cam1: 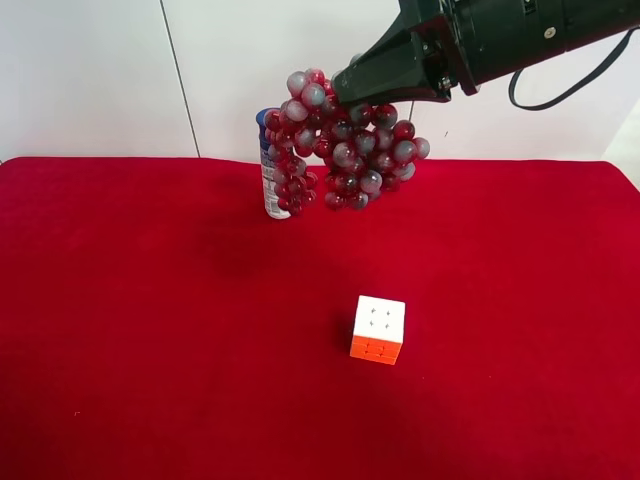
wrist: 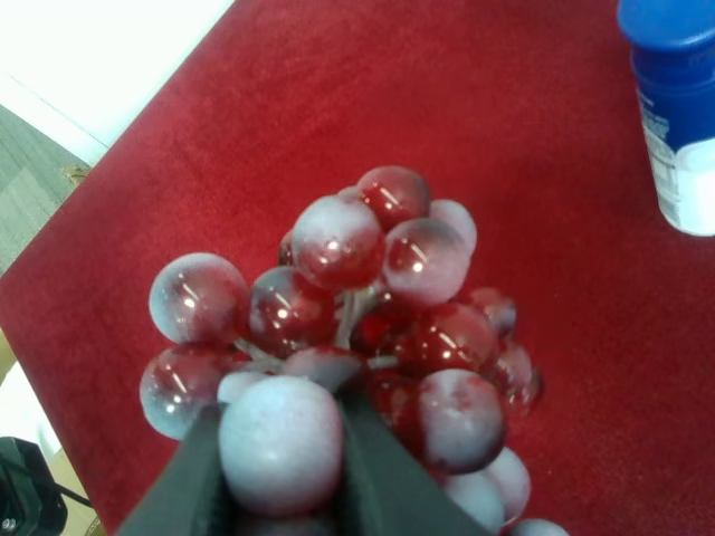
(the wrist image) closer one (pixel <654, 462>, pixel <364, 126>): pixel <654, 462>
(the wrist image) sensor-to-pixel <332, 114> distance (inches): 23.1
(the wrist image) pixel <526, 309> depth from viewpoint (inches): 17.1
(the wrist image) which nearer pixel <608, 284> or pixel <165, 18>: pixel <608, 284>
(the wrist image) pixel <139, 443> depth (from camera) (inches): 21.4
